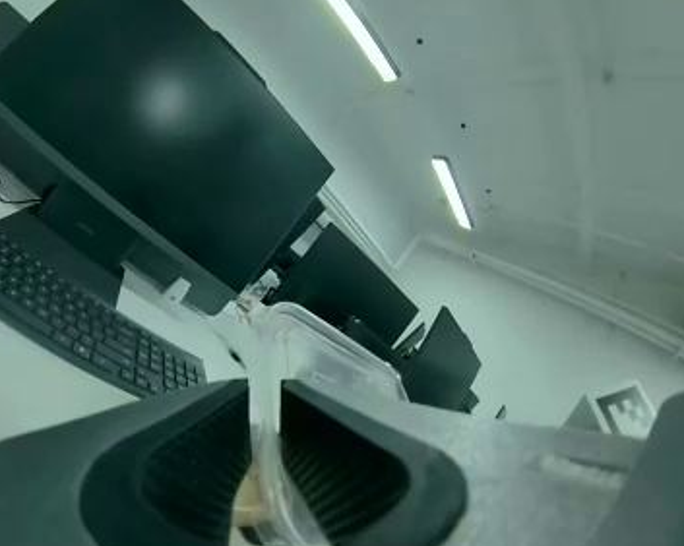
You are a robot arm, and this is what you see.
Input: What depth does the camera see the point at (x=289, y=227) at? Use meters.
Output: 0.508 meters
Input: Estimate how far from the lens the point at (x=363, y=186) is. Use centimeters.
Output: 358.9 centimeters
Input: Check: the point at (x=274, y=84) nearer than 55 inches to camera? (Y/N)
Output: N
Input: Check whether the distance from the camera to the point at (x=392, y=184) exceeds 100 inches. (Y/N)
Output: Y
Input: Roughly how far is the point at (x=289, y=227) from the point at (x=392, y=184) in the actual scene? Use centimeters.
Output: 365.6 centimeters
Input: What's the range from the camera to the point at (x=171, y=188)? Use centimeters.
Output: 35.9 centimeters
